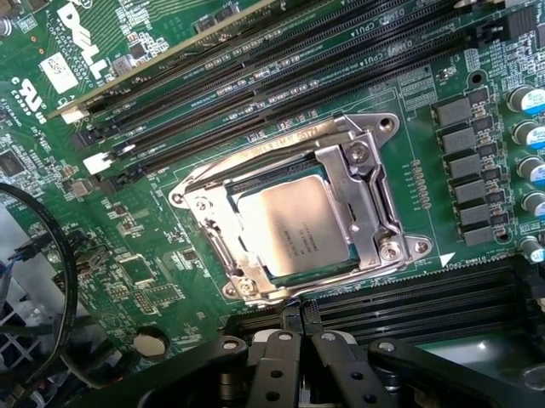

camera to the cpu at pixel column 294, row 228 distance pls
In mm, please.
around 141 millimeters
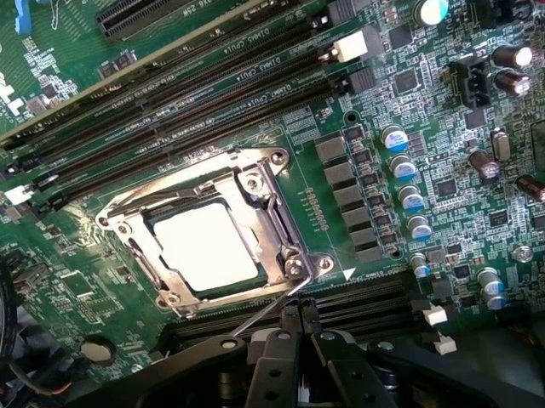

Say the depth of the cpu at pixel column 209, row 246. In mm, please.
around 154 millimeters
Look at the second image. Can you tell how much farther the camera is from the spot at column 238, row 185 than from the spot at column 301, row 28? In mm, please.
around 27 millimeters
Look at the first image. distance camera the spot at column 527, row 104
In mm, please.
around 106 millimeters
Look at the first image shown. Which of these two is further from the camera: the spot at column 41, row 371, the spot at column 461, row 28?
the spot at column 41, row 371
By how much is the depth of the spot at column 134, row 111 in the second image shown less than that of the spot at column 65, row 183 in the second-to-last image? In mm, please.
25 millimeters
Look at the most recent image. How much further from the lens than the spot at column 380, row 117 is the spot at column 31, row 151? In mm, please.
around 25 millimeters
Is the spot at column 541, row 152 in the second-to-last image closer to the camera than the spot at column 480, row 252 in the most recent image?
yep
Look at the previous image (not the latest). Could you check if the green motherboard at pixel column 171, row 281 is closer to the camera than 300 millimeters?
yep
